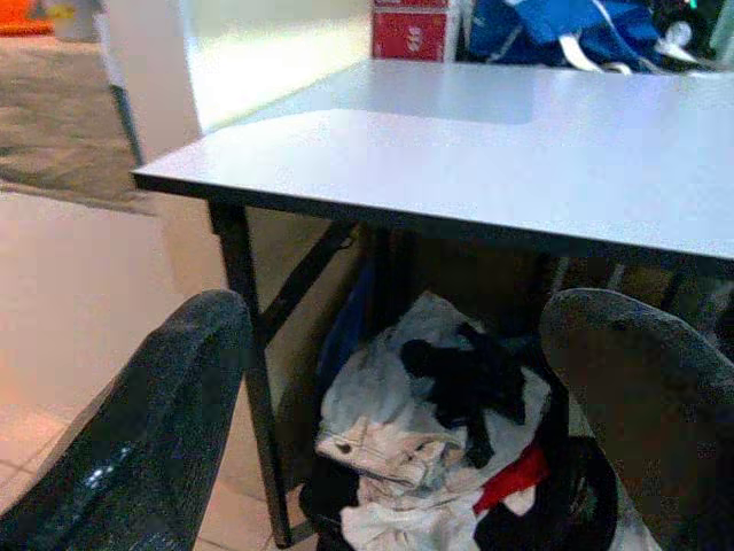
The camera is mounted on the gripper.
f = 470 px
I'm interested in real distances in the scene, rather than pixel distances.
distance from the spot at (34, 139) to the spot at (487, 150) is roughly 551 millimeters
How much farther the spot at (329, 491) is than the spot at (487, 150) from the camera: 258 millimeters.
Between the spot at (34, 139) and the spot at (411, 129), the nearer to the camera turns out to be the spot at (411, 129).
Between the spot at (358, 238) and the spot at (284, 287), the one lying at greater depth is the spot at (358, 238).
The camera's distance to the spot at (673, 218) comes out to 306 millimeters.
